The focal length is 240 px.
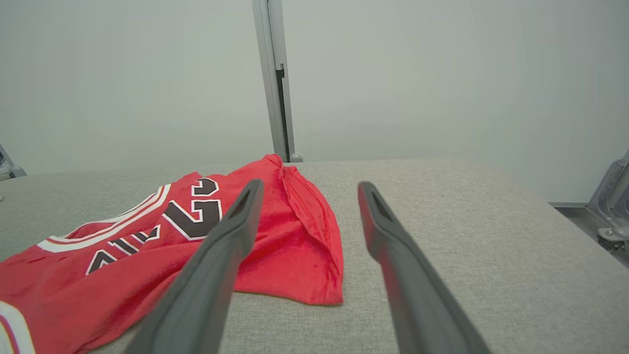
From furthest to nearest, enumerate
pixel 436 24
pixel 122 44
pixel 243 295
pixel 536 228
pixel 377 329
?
1. pixel 122 44
2. pixel 436 24
3. pixel 536 228
4. pixel 243 295
5. pixel 377 329

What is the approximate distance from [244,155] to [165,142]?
242 millimetres

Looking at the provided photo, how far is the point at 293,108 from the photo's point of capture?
66.3 cm

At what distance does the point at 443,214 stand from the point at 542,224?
115 mm

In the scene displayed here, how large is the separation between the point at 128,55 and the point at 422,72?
75.6 cm

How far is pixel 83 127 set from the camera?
71.7 cm

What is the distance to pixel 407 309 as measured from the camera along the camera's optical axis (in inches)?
2.49

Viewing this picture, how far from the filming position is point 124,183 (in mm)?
407

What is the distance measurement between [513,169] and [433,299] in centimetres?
86.6

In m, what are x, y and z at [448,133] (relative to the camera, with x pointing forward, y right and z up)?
(0.670, 0.381, 0.114)

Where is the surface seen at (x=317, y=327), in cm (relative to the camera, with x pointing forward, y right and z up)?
(18.8, 0.4, -12.1)

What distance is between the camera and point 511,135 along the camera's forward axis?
661 millimetres

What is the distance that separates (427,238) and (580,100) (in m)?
0.725

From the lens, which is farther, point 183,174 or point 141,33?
point 141,33

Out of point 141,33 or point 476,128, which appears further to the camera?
point 476,128

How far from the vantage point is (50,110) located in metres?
0.694

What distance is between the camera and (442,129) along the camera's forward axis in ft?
2.184

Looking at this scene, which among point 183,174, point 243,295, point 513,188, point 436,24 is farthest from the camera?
point 436,24

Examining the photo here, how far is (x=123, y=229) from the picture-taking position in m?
0.248

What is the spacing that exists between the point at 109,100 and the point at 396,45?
0.793 meters

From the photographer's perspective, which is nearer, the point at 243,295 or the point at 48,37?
the point at 243,295

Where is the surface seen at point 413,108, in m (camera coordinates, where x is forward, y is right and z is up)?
(0.642, 0.269, 0.176)

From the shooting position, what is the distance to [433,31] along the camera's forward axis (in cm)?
55.2
